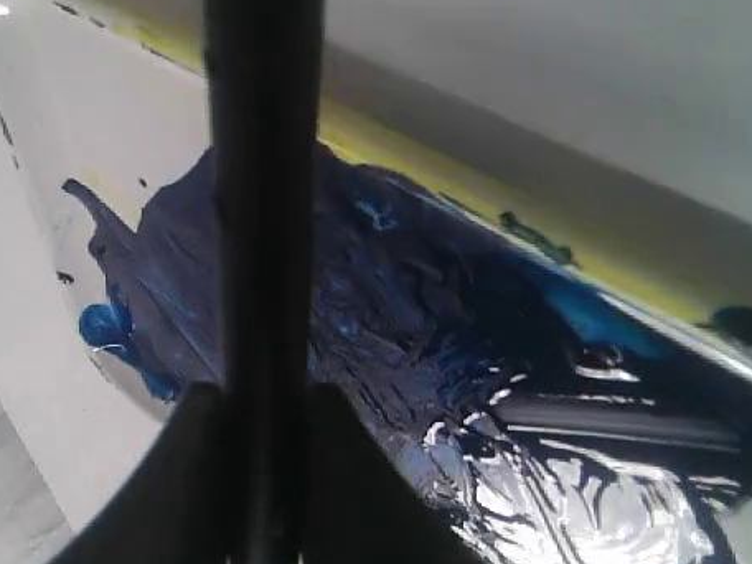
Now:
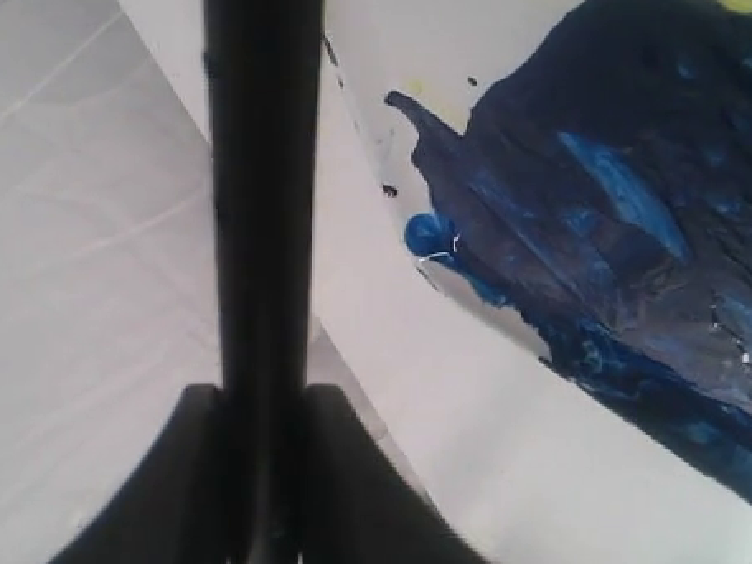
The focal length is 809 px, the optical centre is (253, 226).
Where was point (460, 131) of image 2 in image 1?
[133, 228]
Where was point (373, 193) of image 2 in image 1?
[49, 279]
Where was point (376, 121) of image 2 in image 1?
[54, 207]
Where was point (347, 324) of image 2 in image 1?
[26, 405]
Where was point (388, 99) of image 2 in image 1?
[66, 187]
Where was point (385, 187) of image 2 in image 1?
[60, 274]
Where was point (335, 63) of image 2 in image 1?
[11, 143]
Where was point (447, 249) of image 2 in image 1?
[121, 341]
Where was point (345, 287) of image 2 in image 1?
[25, 368]
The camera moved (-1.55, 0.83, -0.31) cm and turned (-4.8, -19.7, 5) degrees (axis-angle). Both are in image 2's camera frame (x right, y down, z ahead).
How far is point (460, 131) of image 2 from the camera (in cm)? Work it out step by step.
Same point in image 1: (133, 228)
Lens distortion: small
Without the rotation = (133, 228) rotated by (4.8, 19.7, -5) degrees = (412, 157)
Shift in x = 412 − 460 = -48 px
Pixels from centre = 412 − 253 = 159 px
Depth = (focal length × move right − pixels from centre × move ahead) / shift = (809 × (-1.55) − 159 × (-0.31)) / (-48) = (-1253.95 − (-49.29)) / (-48) = -1204.66 / (-48) = 25.1 cm
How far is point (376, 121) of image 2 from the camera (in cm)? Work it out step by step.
Same point in image 1: (54, 207)
Lens distortion: small
Without the rotation = (54, 207) rotated by (4.8, 19.7, -5) degrees = (332, 145)
Shift in x = 332 − 376 = -44 px
Pixels from centre = 332 − 253 = 79 px
Depth = (focal length × move right − pixels from centre × move ahead) / shift = (809 × (-1.55) − 79 × (-0.31)) / (-44) = (-1253.95 − (-24.49)) / (-44) = -1229.46 / (-44) = 27.9 cm
